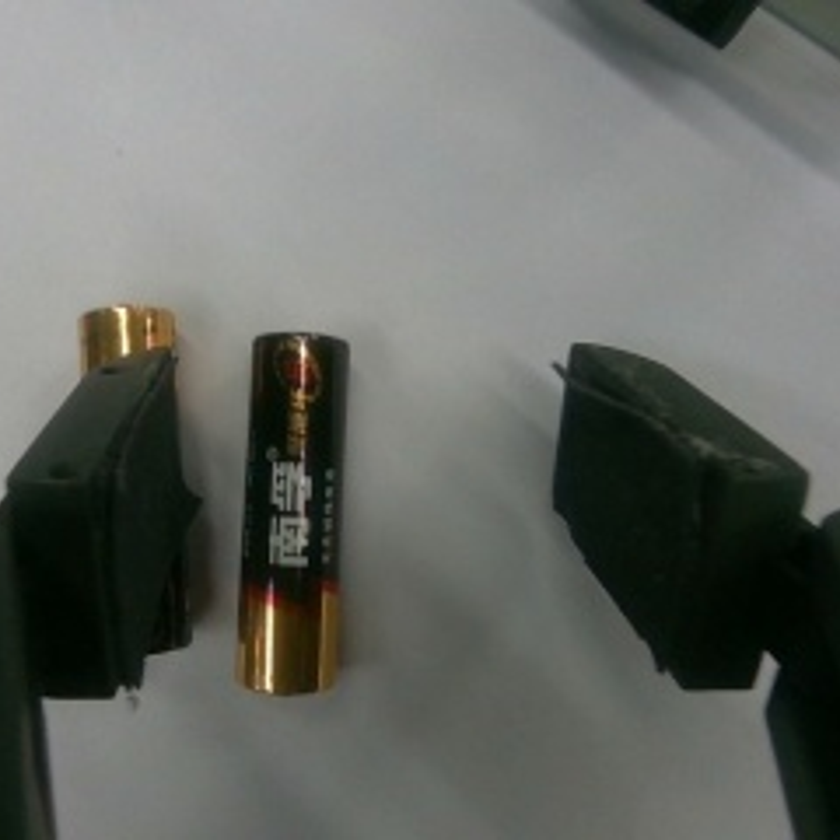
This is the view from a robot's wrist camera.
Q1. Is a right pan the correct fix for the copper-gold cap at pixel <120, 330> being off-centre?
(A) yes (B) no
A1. (B)

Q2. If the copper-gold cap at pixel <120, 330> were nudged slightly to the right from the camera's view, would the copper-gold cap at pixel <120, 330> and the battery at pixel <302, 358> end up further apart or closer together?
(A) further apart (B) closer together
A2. (B)

